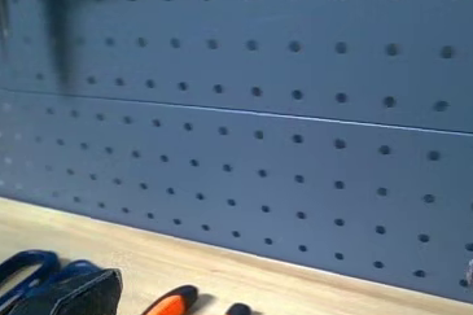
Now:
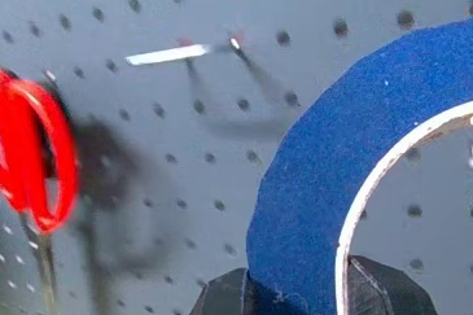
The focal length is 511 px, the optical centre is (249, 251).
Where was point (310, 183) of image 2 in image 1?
moved
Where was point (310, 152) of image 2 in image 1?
moved
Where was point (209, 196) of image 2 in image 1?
out of view
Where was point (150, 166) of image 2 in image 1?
out of view
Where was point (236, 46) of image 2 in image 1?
out of view
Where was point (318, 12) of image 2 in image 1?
out of view
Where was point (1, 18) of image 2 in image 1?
out of view
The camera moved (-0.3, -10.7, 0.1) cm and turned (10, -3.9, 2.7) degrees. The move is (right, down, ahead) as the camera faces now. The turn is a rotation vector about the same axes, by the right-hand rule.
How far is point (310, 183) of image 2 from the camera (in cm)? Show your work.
In image 1: it moved, so can't triangulate
Estimated depth: about 9.8 cm
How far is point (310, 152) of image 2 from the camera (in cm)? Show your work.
In image 1: it moved, so can't triangulate
Estimated depth: about 9.9 cm
